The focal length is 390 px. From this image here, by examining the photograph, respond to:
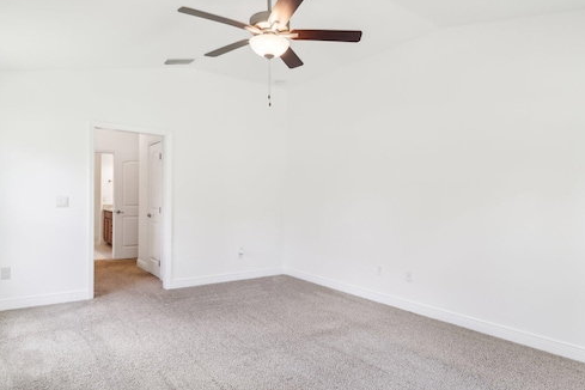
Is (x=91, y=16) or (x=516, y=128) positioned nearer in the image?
(x=91, y=16)

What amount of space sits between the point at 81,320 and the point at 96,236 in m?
6.17

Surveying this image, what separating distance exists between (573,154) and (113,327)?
14.0 feet

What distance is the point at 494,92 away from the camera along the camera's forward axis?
144 inches

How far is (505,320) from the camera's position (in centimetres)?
356

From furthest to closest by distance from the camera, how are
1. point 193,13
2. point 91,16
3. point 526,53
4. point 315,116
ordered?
point 315,116
point 526,53
point 91,16
point 193,13

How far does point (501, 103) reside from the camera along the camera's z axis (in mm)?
3614

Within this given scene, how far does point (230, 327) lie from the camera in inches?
146

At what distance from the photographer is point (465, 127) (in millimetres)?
3876

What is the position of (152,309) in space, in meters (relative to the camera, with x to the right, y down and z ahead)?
(-1.52, 1.24, 4.21)

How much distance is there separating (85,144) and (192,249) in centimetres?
184

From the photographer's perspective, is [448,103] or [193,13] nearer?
[193,13]

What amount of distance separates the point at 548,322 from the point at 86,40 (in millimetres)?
4600

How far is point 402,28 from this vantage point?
13.0ft

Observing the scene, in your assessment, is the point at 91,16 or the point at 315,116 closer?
the point at 91,16

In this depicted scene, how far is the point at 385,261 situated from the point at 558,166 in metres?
1.98

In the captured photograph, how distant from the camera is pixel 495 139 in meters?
3.66

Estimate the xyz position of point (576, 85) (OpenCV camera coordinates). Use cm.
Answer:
(225, -87, 319)

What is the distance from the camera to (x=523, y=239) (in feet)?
11.3

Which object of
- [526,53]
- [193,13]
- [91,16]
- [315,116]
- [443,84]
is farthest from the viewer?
[315,116]

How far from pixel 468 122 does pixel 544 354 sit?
213 centimetres

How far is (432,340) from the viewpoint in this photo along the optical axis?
3489mm

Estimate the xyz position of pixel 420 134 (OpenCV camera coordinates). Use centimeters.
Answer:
(137, -64, 425)
